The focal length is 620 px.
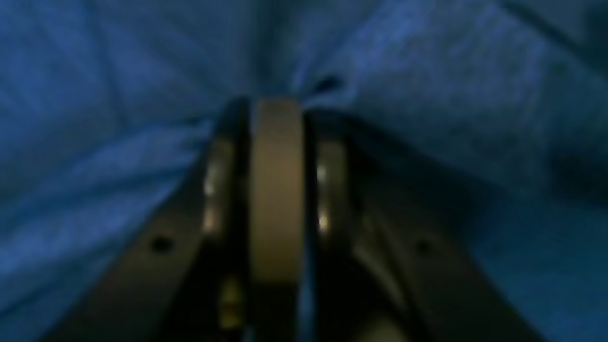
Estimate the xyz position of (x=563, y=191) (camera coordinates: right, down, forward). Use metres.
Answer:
(0.053, 0.004, 0.129)

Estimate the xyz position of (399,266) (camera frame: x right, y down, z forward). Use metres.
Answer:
(0.012, 0.012, 0.079)

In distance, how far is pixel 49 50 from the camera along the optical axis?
0.176 meters

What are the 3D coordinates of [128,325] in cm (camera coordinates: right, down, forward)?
(-2.0, 1.7, 6.8)

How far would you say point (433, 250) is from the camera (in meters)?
0.082

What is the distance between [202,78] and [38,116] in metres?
0.059

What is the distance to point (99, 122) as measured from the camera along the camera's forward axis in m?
0.177

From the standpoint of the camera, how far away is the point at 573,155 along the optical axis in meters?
0.125

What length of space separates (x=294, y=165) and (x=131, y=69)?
0.290ft

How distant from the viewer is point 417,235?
85mm

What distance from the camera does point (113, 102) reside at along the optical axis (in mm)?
173

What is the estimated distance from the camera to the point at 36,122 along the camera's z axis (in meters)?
0.185

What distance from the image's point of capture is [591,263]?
0.132 m

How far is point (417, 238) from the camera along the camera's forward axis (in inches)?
3.34
